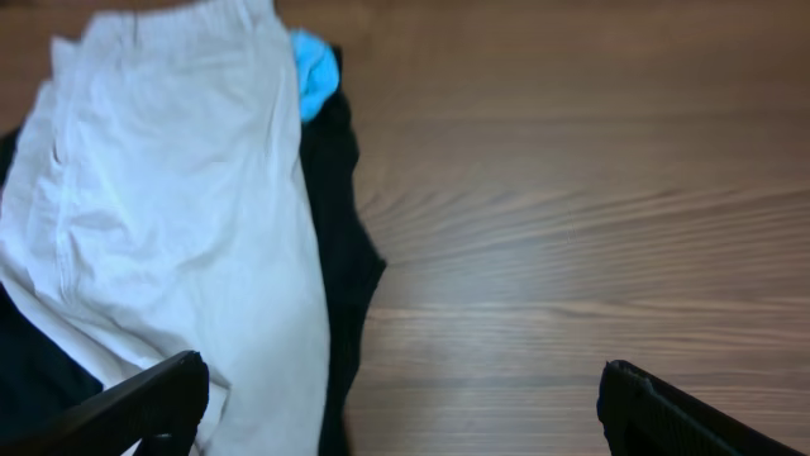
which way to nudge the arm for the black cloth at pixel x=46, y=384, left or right left
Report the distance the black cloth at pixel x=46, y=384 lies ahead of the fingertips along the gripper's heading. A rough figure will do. roughly 20 centimetres
